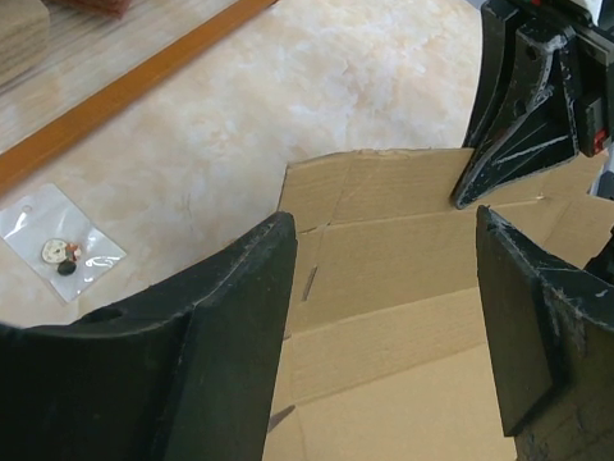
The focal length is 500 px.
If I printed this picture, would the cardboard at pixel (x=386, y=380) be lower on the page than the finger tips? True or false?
true
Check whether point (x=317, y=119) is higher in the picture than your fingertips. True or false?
true
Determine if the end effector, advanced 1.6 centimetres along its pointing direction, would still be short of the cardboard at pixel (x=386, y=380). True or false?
true
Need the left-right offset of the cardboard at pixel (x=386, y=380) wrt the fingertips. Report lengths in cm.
0.4 centimetres to the right
